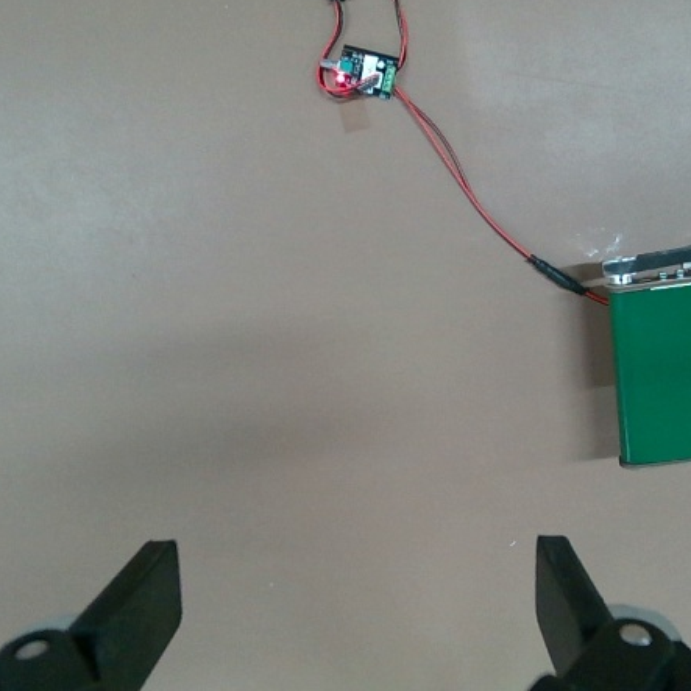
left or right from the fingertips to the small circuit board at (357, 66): left
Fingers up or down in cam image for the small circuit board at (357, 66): up
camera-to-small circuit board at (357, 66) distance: 512 millimeters
